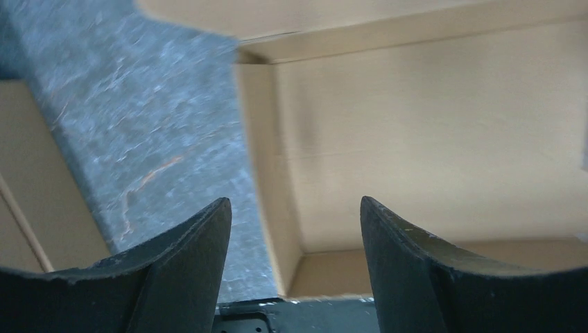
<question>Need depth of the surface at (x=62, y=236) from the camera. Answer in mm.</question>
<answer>The depth is 276 millimetres.</answer>
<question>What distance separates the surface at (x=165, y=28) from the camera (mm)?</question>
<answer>That's 246 millimetres.</answer>
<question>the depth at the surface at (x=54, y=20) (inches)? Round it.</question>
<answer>Approximately 10 inches.</answer>
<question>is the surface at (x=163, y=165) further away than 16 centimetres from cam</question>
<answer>yes</answer>
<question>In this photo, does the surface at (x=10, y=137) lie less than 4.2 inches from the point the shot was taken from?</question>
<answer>no</answer>
